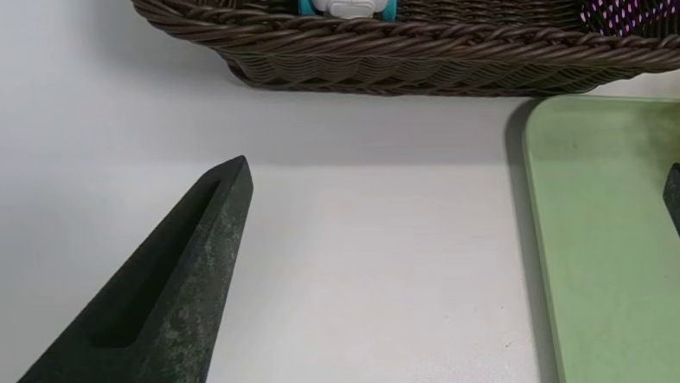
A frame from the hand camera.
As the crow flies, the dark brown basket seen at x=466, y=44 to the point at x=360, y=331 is 153 mm.
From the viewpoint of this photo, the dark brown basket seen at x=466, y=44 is 244 mm away.
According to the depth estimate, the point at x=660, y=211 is 325 mm from the camera.
